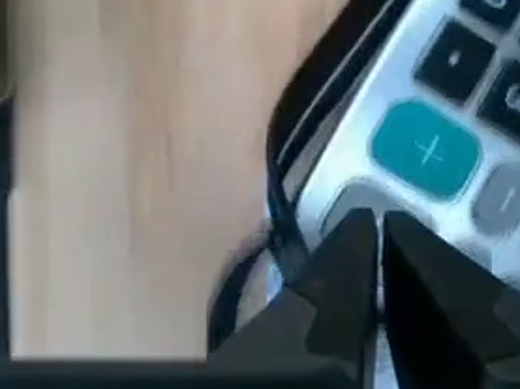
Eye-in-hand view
estimated width of the teal key at 425,147 - 0.9 in
